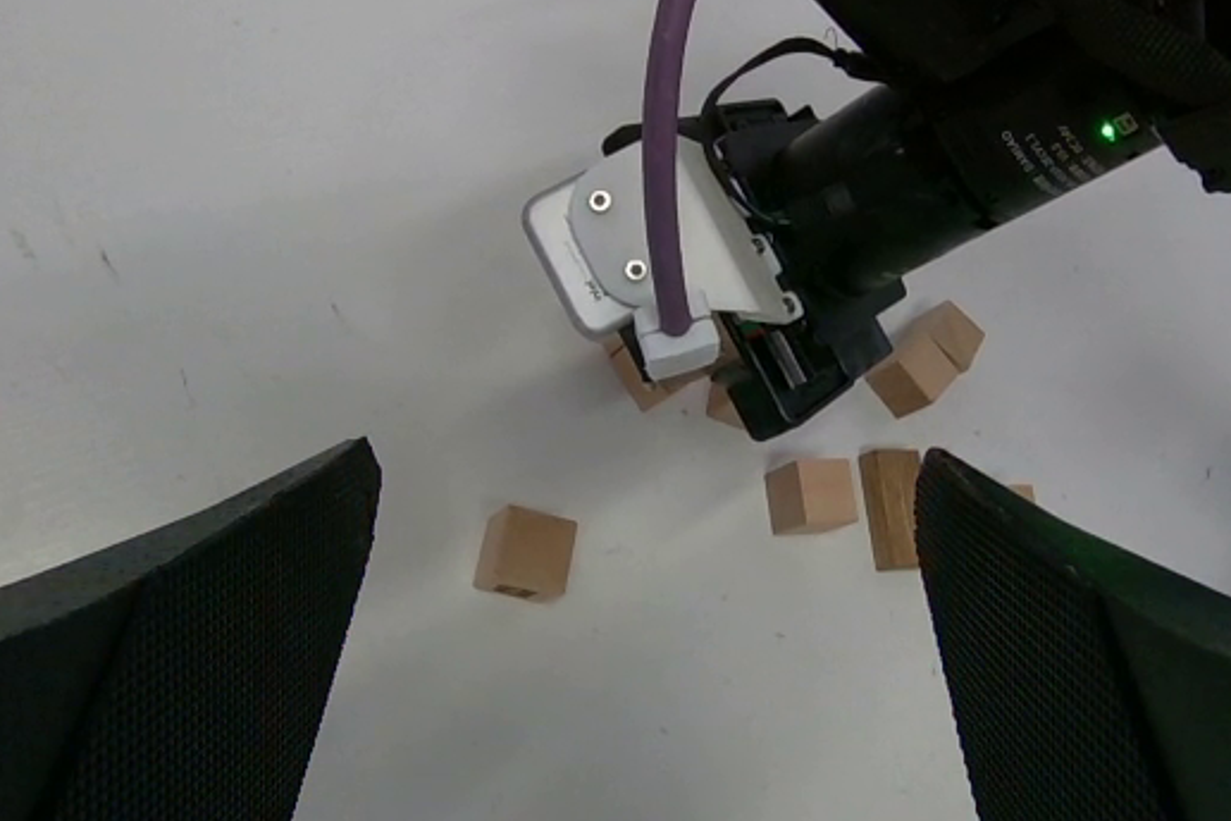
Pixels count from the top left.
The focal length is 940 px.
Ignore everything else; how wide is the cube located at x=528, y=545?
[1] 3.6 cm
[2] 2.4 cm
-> [1]
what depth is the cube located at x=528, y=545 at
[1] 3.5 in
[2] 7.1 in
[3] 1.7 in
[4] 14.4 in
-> [4]
